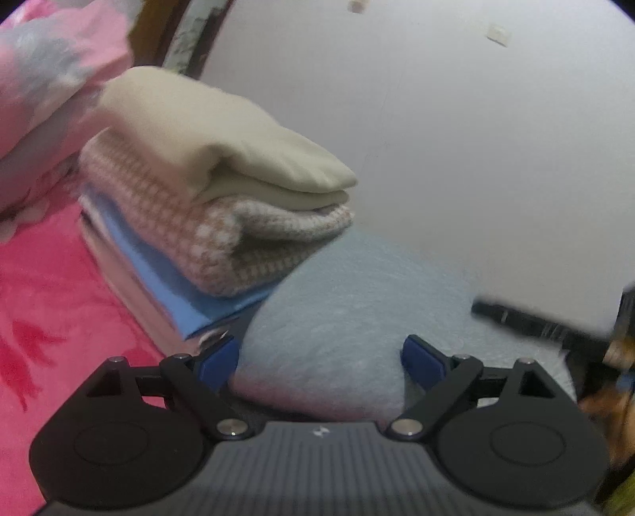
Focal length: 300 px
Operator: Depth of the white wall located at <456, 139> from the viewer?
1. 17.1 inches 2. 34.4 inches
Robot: 2
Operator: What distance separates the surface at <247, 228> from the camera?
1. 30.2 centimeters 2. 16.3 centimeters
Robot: 2
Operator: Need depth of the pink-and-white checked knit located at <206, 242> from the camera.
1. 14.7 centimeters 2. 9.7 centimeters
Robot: 1
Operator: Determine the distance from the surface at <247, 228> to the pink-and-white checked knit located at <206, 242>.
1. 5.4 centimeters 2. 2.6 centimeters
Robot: 2
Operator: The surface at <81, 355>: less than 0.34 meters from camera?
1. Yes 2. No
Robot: 1
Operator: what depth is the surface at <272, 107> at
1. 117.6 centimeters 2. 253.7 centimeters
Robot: 1
